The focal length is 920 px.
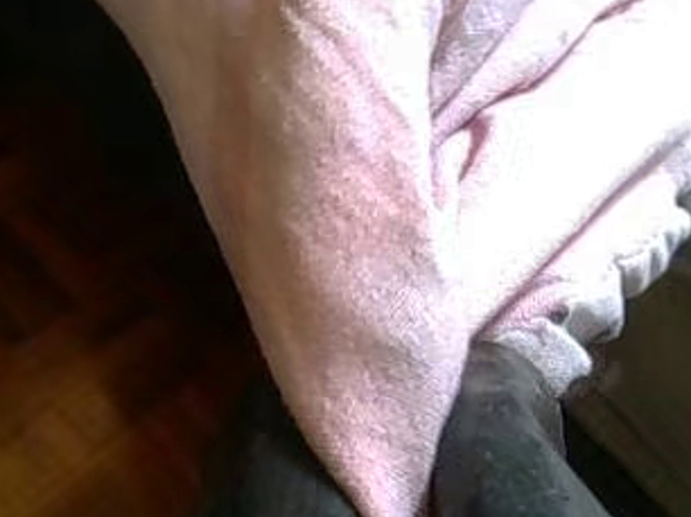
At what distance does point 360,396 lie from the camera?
0.216 feet

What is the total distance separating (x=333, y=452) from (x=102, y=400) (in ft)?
2.571

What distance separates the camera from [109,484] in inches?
30.74

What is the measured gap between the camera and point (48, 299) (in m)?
0.841

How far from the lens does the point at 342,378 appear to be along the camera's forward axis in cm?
6.6

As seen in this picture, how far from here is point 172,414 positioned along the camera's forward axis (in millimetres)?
808

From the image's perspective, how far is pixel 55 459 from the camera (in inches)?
30.91

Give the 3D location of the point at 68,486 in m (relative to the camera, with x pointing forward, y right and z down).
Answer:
(0.778, -0.246, 0.201)

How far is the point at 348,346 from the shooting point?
67 millimetres

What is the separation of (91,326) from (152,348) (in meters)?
0.061

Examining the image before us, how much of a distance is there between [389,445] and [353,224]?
17 mm

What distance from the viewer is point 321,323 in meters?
0.067

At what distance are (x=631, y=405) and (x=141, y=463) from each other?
448 millimetres

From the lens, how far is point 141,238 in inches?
34.54

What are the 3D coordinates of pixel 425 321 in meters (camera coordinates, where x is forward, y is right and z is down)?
(0.069, 0.006, 0.005)

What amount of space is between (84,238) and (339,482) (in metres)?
0.848

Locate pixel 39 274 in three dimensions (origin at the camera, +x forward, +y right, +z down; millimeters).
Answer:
(850, -291, 15)
